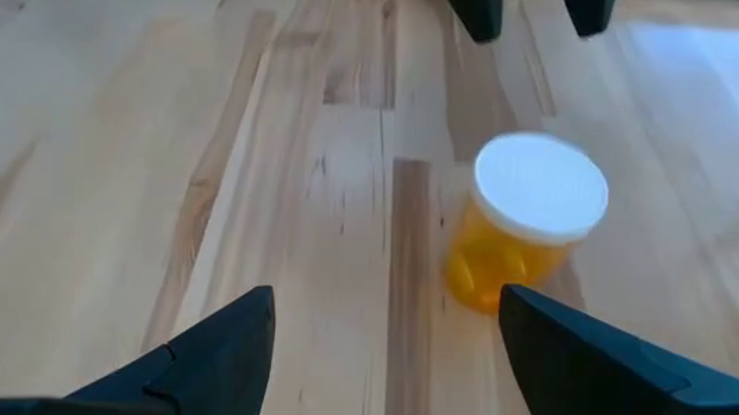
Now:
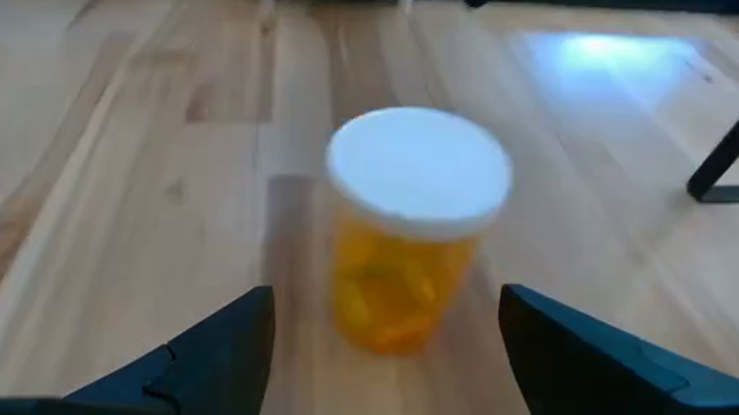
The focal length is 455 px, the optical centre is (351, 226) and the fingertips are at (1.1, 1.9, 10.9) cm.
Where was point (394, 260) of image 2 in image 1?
[498, 244]
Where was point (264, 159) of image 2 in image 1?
[390, 143]
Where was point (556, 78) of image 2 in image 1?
[660, 78]
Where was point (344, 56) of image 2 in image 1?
[456, 41]
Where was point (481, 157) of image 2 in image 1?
[585, 183]
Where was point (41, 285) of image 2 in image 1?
[233, 232]
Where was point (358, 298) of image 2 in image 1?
[466, 269]
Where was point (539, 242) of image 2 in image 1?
[619, 237]
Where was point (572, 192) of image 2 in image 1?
[655, 194]
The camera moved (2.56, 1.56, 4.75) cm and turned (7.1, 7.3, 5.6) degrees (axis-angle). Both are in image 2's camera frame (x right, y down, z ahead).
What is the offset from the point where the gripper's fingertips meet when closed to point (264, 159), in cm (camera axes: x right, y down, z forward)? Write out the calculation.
In image 1: (390, 143)
Lens distortion: small
Corrected for the turn = (390, 143) rotated by (-7.1, -7.3, -5.6) degrees = (326, 200)
Parallax in x = 326 − 264 = 62 px
Pixels from centre = 326 − 351 = -25 px
Depth = (focal length × move right − pixels from centre × move ahead) / parallax = (455 × 2.56 − (-25) × 4.75) / 62 = (1164.8 − (-118.75)) / 62 = 1283.55 / 62 = 20.7 cm
Right of the camera = (x − centre x) × depth / focal length = (264 − 351) × 20.7 / 455 = -4.0 cm
Down from the camera = (y − centre y) × depth / focal length = (159 − 226) × 20.7 / 455 = -3.0 cm
Offset = (right, down, depth) − fingertips = (-4.0, -3.0, 20.7) − (1.1, 1.9, 10.9) = (-5.1, -4.9, 9.8) cm
Would closing now pinch that exact spot? no
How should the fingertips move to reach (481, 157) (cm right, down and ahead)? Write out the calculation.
In image 1: (585, 183)
Lens distortion: small
Corrected for the turn = (585, 183) rotated by (-7.1, -7.3, -5.6) degrees = (512, 222)
Parallax in y = 222 − 157 = 65 px
Pixels from centre = 222 − 226 = -4 px
Depth = (focal length × move down − pixels from centre × move ahead) / parallax = (455 × 1.56 − (-4) × 4.75) / 65 = (709.8 − (-19)) / 65 = 728.8 / 65 = 11.2 cm
Right of the camera = (x − centre x) × depth / focal length = (481 − 351) × 11.2 / 455 = 3.2 cm
Down from the camera = (y − centre y) × depth / focal length = (157 − 226) × 11.2 / 455 = -1.7 cm
Offset = (right, down, depth) − fingertips = (3.2, -1.7, 11.2) − (1.1, 1.9, 10.9) = (2.1, -3.6, 0.3) cm
Would closing now pinch that exact spot? no
